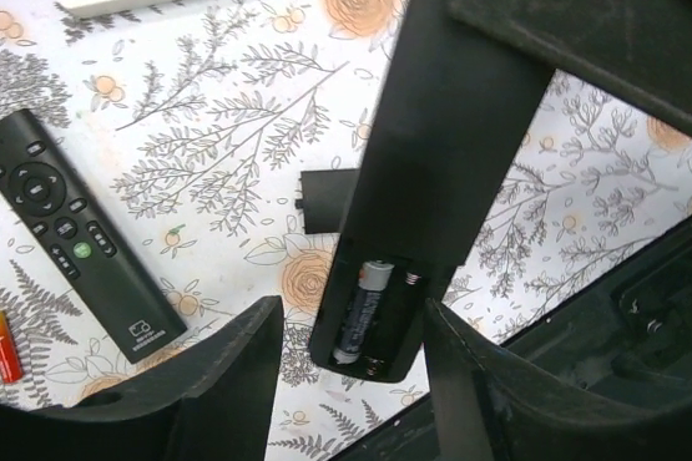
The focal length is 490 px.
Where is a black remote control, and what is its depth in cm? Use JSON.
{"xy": [15, 151], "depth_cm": 25.9}
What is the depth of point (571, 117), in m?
0.310
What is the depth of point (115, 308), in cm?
28.0
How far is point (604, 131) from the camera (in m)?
0.315
